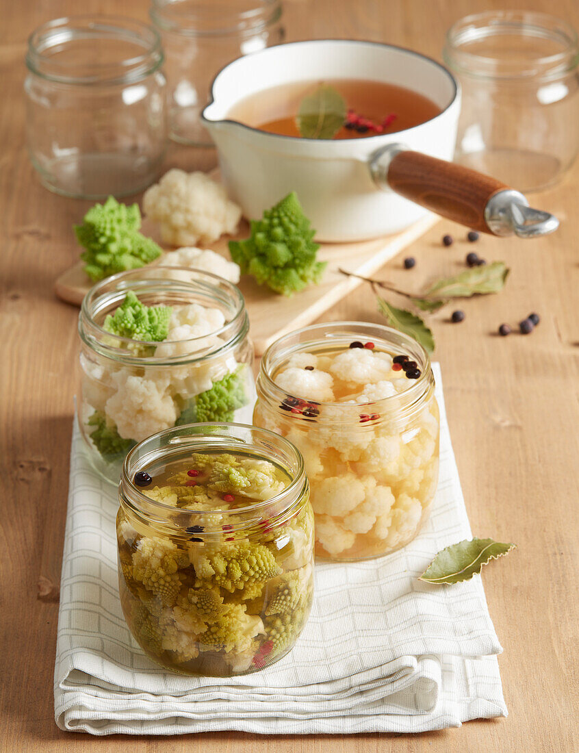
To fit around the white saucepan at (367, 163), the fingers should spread 5.1 in.
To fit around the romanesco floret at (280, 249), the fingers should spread 2.2 in.
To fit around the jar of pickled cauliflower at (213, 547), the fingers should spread 3.3 in.
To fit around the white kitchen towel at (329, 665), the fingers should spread 7.8 in.
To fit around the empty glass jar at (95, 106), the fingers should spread 3.9 in.
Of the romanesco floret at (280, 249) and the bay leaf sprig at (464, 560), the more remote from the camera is the romanesco floret.
